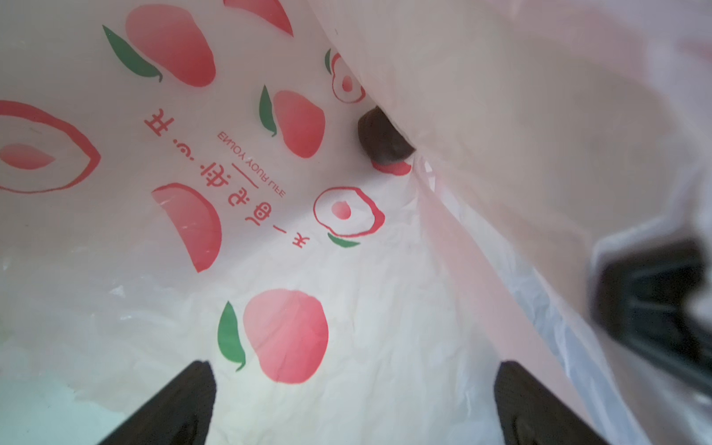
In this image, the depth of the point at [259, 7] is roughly 0.25 meters.
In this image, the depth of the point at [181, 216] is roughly 0.21 meters.
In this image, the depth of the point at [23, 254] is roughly 0.17 meters.
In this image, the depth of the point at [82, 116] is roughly 0.18 meters.
